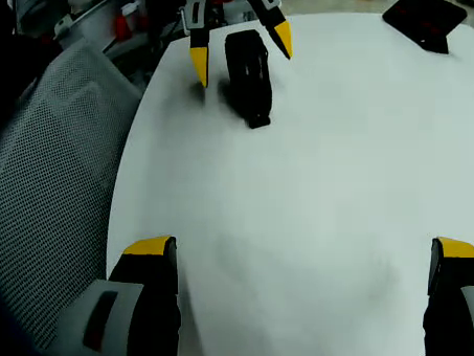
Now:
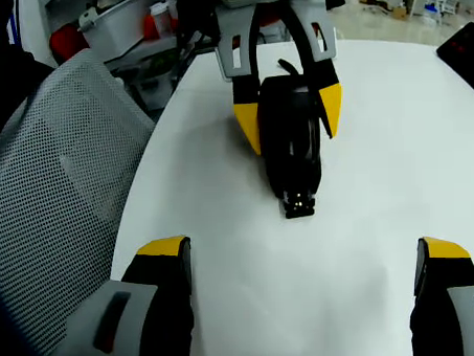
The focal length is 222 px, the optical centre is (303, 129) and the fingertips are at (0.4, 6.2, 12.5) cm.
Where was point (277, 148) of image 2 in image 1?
[234, 73]
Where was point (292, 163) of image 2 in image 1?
[251, 85]
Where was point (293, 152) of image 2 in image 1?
[248, 72]
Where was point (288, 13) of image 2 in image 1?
out of view
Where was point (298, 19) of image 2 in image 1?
out of view
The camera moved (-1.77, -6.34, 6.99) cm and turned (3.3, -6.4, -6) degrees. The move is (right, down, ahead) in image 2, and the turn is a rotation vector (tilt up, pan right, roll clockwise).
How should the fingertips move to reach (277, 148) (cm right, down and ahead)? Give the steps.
In image 1: (234, 73)
Lens distortion: small
Corrected for the turn = (234, 73) rotated by (-3.3, 6.4, 6) degrees = (266, 82)
Shift in y = 82 - 148 = -66 px
Pixels from centre = 82 - 129 = -47 px
Depth = (focal length · move down - pixels from centre · move ahead) / shift = (222 · (-6.34) - (-47) · 6.99) / (-66) = (-1407.48 - (-328.53)) / (-66) = -1078.95 / (-66) = 16.3 cm
Right of the camera = (x - centre x) · depth / focal length = (277 - 303) · 16.3 / 222 = -1.9 cm
Down from the camera = (y - centre y) · depth / focal length = (148 - 129) · 16.3 / 222 = 1.4 cm
Offset = (right, down, depth) - fingertips = (-1.9, 1.4, 16.3) - (0.4, 6.2, 12.5) = (-2.3, -4.8, 3.8) cm
Between the fingers? no
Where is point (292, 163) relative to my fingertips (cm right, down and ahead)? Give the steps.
In image 1: (251, 85)
Lens distortion: small
Corrected for the turn = (251, 85) rotated by (-3.3, 6.4, 6) degrees = (281, 95)
Shift in y = 95 - 163 = -68 px
Pixels from centre = 95 - 129 = -34 px
Depth = (focal length · move down - pixels from centre · move ahead) / shift = (222 · (-6.34) - (-34) · 6.99) / (-68) = (-1407.48 - (-237.66)) / (-68) = -1169.82 / (-68) = 17.2 cm
Right of the camera = (x - centre x) · depth / focal length = (292 - 303) · 17.2 / 222 = -0.9 cm
Down from the camera = (y - centre y) · depth / focal length = (163 - 129) · 17.2 / 222 = 2.6 cm
Offset = (right, down, depth) - fingertips = (-0.9, 2.6, 17.2) - (0.4, 6.2, 12.5) = (-1.3, -3.6, 4.7) cm
Between the fingers? no
